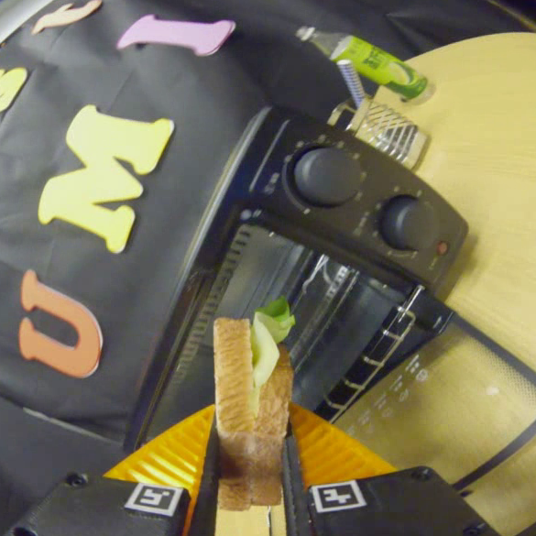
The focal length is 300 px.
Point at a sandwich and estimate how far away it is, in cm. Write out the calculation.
Location: (257, 400)
Opposite edges: (215, 404), (289, 404)
Apparent size = 289 − 215 = 74 px
Physical size ≈ 2.8 cm
Depth = focal length × physical size ÷ apparent size = 300 × 2.8 ÷ 74 = 11.4 cm
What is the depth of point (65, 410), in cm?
78.9
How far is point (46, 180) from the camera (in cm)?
59.5
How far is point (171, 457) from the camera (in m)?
0.09
